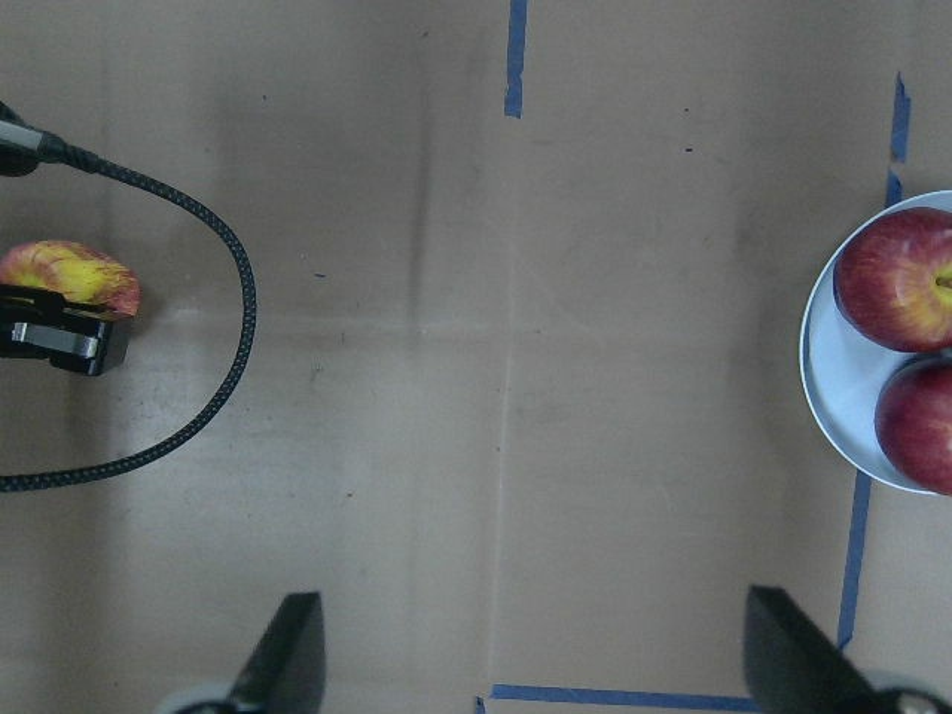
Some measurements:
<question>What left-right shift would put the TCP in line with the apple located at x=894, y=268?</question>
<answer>Right 20.0 centimetres</answer>
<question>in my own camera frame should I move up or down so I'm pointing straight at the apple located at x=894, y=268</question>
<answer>Up</answer>
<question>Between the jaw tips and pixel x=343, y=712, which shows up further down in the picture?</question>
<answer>Pixel x=343, y=712</answer>
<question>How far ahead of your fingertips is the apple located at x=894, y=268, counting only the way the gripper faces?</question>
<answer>20.5 centimetres</answer>
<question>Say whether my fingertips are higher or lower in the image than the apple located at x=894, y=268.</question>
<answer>Lower</answer>
